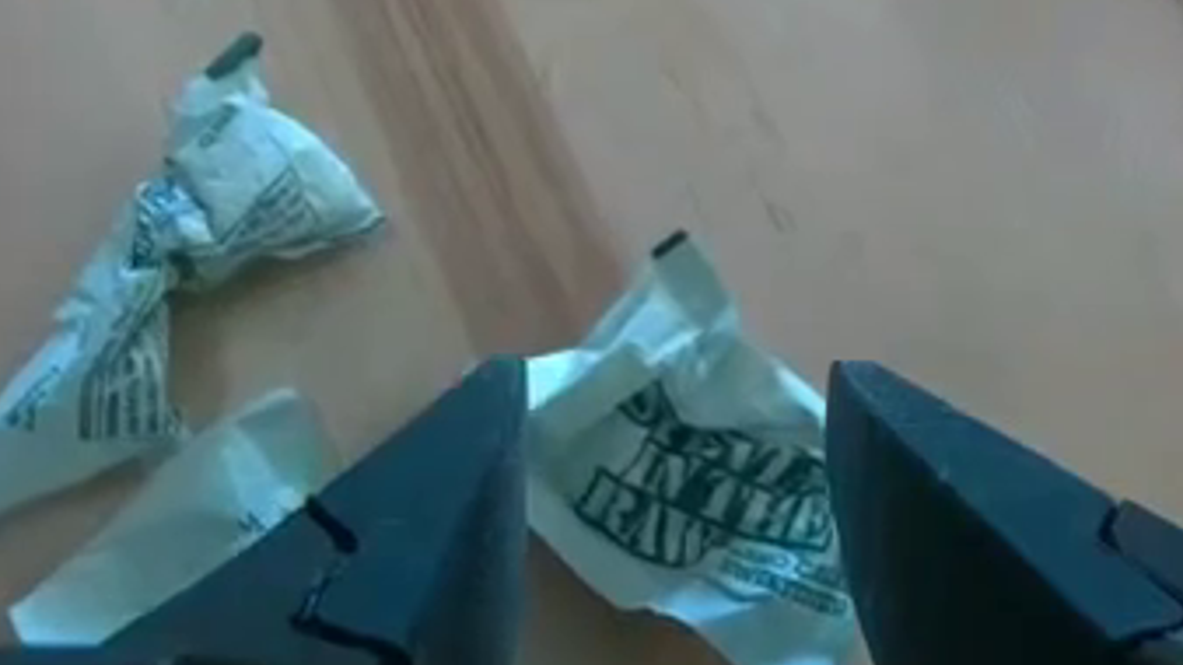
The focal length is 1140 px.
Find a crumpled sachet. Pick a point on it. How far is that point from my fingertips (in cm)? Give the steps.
Where the fingertips would meet: pixel (702, 424), depth ~ 10.9 cm
Crumpled sachet: pixel (687, 477), depth ~ 11.4 cm
Forward = object depth - fingertip depth = 11.4 - 10.9 = 0.5 cm
Right of the fingertips ~ -0.1 cm
Down from the fingertips ~ 0.6 cm
Distance = sqrt(forward**2 + right**2 + down**2) = sqrt(0.5**2 + (-0.1)**2 + 0.6**2) = 0.8 cm
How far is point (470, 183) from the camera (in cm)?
12.6
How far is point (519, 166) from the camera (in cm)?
12.7
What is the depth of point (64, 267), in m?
0.118
